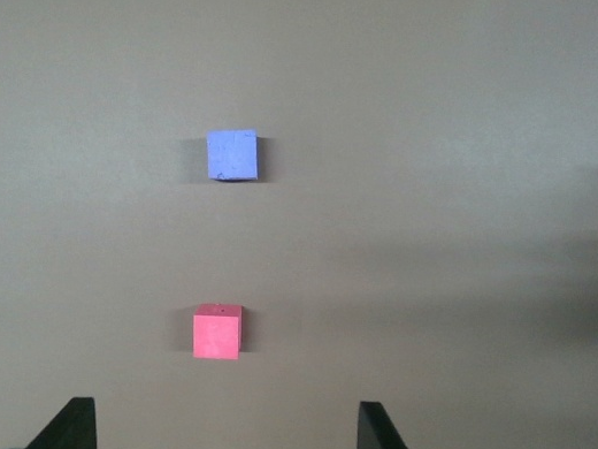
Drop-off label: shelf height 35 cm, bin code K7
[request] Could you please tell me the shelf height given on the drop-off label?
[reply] The shelf height on the label is 35 cm.
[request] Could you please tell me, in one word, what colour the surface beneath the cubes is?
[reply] Grey
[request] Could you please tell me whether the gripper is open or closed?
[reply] The gripper is open.
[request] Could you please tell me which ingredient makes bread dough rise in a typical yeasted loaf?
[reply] Yeast
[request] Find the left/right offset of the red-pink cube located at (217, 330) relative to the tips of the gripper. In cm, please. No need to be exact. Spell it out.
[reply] Four centimetres to the left
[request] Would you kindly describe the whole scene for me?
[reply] Two small cubes, one blue and one pink, rest on a plain grey surface with soft shadows beside them. The dark tips of a gripper are visible at the bottom edge of the photo.
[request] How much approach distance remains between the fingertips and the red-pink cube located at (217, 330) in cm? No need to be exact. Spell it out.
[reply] Forty-two centimetres
